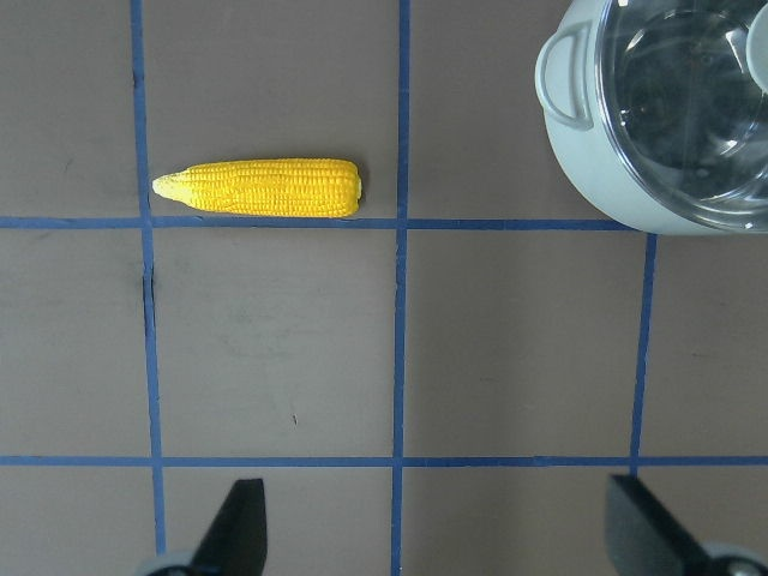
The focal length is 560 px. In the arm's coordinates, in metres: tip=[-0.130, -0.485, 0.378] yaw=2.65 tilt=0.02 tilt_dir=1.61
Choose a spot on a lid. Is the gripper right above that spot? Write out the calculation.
Lid: pixel (684, 105)
Going straight down, the gripper lands at: (395, 300)
Gap right in the picture ~ 0.246 m
Gap up in the picture ~ 0.172 m
Picture right, in the arm's axes = (cos(yaw), sin(yaw)) = (cos(2.65), sin(2.65)) = (-0.882, 0.472)
Picture up, in the arm's axes = (-sin(yaw), cos(yaw)) = (-0.472, -0.882)
Move = gap right * picture right + gap up * picture up = 0.246 * (-0.882, 0.472) + 0.172 * (-0.472, -0.882) = (-0.298, -0.036) m
Target = tip + move = (-0.130, -0.485) + (-0.298, -0.036) = (-0.428, -0.521) m
Length of the move = sqrt((-0.298)**2 + (-0.036)**2) = 0.300 m
Lined up (within 0.02 m)? 0.300 >= 0.02, so no
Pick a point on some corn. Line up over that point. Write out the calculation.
Corn: pixel (286, 186)
Going straight down, the gripper lands at: (395, 300)
Gap right in the picture ~ -0.094 m
Gap up in the picture ~ 0.106 m
Picture right, in the arm's axes = (cos(yaw), sin(yaw)) = (cos(2.65), sin(2.65)) = (-0.882, 0.472)
Picture up, in the arm's axes = (-sin(yaw), cos(yaw)) = (-0.472, -0.882)
Move = gap right * picture right + gap up * picture up = -0.094 * (-0.882, 0.472) + 0.106 * (-0.472, -0.882) = (0.033, -0.138) m
Target = tip + move = (-0.130, -0.485) + (0.033, -0.138) = (-0.097, -0.623) m
Length of the move = sqrt(0.033**2 + (-0.138)**2) = 0.142 m
Lined up before moving (within 0.02 m)? 0.142 >= 0.02, so no
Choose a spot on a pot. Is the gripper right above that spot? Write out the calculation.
Pot: pixel (652, 87)
Going straight down, the gripper lands at: (395, 300)
Gap right in the picture ~ 0.217 m
Gap up in the picture ~ 0.186 m
Picture right, in the arm's axes = (cos(yaw), sin(yaw)) = (cos(2.65), sin(2.65)) = (-0.882, 0.472)
Picture up, in the arm's axes = (-sin(yaw), cos(yaw)) = (-0.472, -0.882)
Move = gap right * picture right + gap up * picture up = 0.217 * (-0.882, 0.472) + 0.186 * (-0.472, -0.882) = (-0.279, -0.062) m
Target = tip + move = (-0.130, -0.485) + (-0.279, -0.062) = (-0.409, -0.547) m
Length of the move = sqrt((-0.279)**2 + (-0.062)**2) = 0.286 m
Lined up (within 0.02 m)? 0.286 >= 0.02, so no
